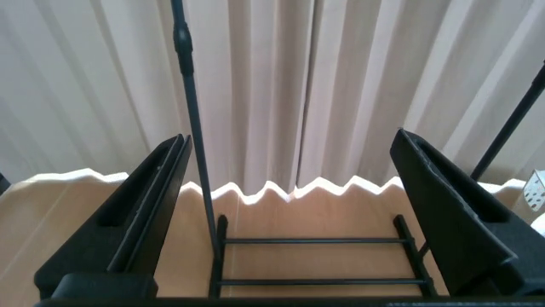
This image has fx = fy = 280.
| the surface at (426, 90) depth | 103.0 cm. |
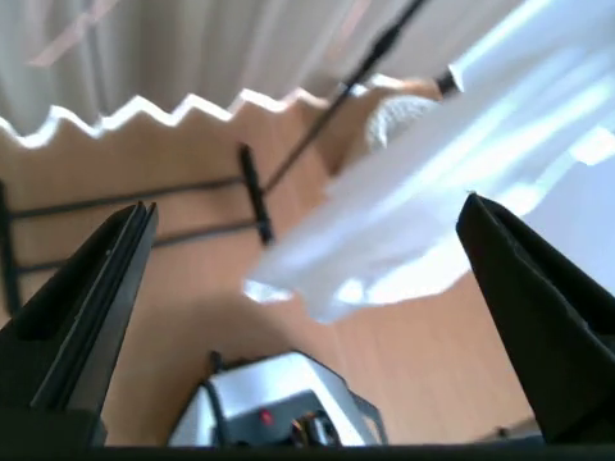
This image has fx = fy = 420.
| the surface at (133, 245) depth | 18.6 cm. |
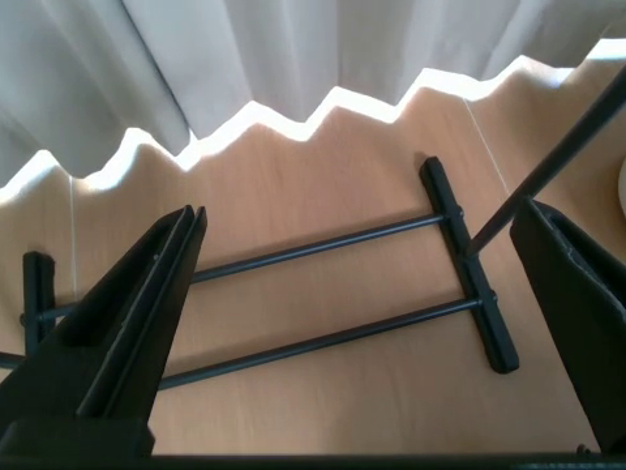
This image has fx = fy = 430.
| the surface at (303, 82) depth | 77.6 cm. |
